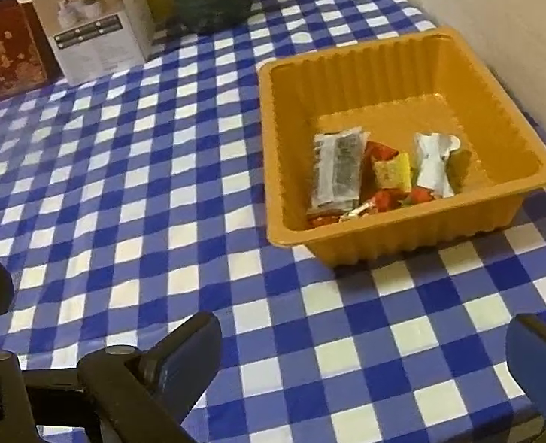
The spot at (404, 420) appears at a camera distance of 34 centimetres.
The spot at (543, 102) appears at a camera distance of 50 centimetres.
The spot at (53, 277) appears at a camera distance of 53 centimetres.
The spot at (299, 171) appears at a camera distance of 50 centimetres.
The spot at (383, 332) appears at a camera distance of 39 centimetres.
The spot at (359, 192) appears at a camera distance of 45 centimetres.
